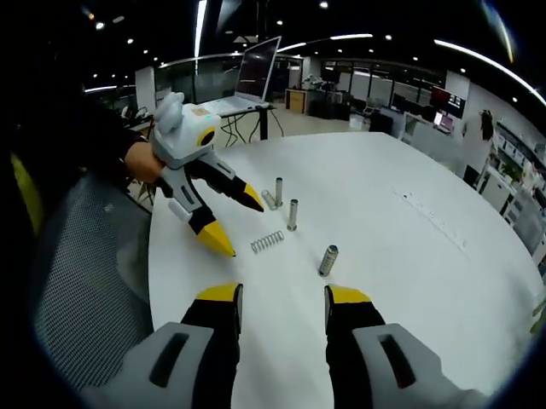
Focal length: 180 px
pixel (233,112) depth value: 0.48 metres.
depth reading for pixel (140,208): 0.30 metres.
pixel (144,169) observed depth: 0.19 metres.
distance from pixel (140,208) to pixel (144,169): 0.18 metres.
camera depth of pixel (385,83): 4.04 metres.
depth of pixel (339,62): 4.59 metres.
